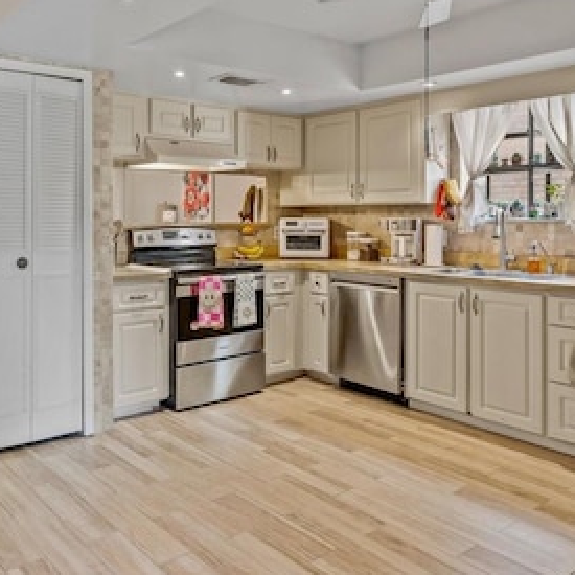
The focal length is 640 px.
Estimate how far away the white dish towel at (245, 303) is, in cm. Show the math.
Edge pixels: (247, 273), (244, 327)
Physical span: about 37.6 cm
Apparent span = sqrt((247 - 244)^2 + (327 - 273)^2) = 54 px
Distance from the camera = focal length * physical span / apparent span = 640 * 37.6 / 54 = 445.6 cm
